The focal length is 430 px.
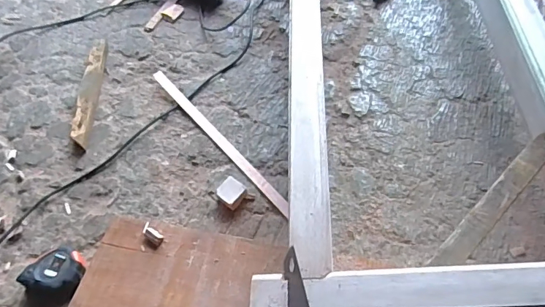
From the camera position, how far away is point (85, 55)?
1.063 m

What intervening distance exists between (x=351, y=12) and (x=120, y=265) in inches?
29.47

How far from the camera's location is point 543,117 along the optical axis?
62.3 centimetres

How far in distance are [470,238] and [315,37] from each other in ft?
1.353

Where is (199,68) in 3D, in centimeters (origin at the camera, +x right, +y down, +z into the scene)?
(-16.5, -19.4, 99.3)

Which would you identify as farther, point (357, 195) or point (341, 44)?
point (341, 44)

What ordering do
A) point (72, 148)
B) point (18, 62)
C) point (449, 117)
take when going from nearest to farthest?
point (449, 117)
point (72, 148)
point (18, 62)

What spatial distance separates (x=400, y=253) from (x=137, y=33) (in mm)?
809

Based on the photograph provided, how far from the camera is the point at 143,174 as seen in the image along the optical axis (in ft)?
2.807

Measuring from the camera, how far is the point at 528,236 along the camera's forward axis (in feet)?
2.212

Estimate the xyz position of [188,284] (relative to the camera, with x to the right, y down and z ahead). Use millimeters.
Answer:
(-122, 192, 660)

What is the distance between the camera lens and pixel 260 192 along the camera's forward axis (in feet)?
2.605

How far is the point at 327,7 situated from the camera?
3.466ft

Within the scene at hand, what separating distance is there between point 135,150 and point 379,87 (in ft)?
1.677

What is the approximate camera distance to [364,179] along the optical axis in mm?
776

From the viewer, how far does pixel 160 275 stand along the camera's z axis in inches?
26.56

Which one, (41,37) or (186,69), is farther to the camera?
(41,37)

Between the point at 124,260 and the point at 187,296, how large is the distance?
0.395ft

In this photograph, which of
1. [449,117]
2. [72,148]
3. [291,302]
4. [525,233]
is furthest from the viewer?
[72,148]

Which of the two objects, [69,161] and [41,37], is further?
[41,37]

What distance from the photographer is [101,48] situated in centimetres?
106.2

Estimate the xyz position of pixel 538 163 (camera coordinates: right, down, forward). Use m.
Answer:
(0.380, 0.014, 0.594)

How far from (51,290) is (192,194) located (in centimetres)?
26.4
